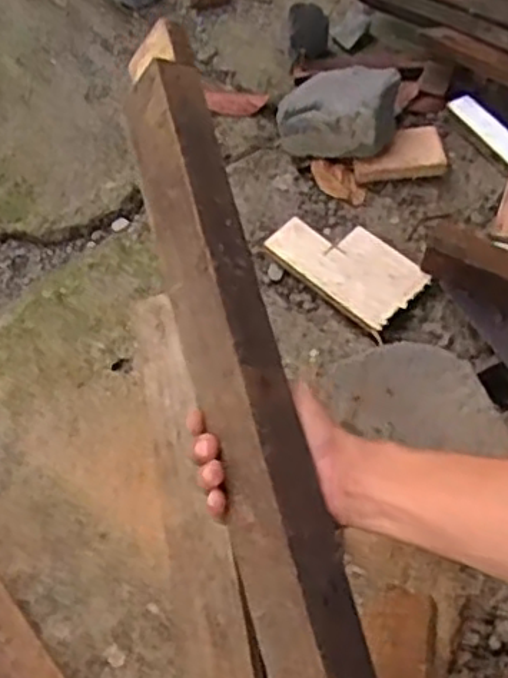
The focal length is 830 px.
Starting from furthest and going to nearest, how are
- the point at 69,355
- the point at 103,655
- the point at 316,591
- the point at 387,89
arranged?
1. the point at 387,89
2. the point at 69,355
3. the point at 103,655
4. the point at 316,591

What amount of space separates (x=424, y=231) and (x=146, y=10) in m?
0.53

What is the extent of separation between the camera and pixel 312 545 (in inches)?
19.41

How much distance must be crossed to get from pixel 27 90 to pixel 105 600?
2.337ft

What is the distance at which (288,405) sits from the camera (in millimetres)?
526

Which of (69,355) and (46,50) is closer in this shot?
(69,355)

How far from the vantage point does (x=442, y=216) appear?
104.3 centimetres

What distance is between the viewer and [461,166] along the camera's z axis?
1070 mm

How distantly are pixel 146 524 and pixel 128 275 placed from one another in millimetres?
311

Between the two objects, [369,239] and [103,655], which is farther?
[369,239]

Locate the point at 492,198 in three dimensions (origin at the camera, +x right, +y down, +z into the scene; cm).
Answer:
(29.7, -17.4, 105.9)

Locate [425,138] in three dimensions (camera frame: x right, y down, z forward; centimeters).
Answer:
(21.5, -25.2, 107.3)

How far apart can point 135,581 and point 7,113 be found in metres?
0.68

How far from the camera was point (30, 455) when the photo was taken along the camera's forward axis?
85.9 centimetres

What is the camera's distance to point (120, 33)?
1.21m

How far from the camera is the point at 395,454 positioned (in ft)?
1.69

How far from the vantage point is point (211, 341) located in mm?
537

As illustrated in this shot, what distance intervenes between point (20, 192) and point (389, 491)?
0.75 meters

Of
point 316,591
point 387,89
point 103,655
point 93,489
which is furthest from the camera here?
point 387,89

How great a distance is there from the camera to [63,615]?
0.77 metres

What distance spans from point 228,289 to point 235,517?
14.4 cm

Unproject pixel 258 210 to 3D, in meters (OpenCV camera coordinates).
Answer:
(0.005, -0.156, 1.033)

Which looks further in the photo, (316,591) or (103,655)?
(103,655)
